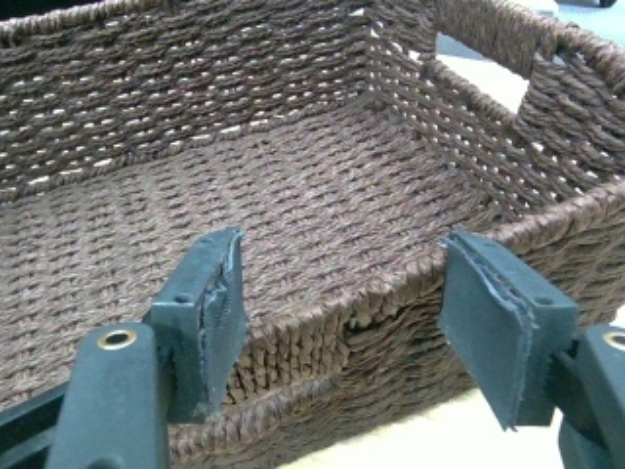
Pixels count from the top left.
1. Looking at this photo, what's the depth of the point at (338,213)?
about 10.9 in
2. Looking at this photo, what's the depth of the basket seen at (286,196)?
about 11.5 in
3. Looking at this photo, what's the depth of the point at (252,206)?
about 11.3 in
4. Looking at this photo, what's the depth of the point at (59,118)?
about 11.7 in
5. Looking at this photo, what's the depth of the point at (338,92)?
about 14.0 in
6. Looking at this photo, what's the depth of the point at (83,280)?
about 10.1 in
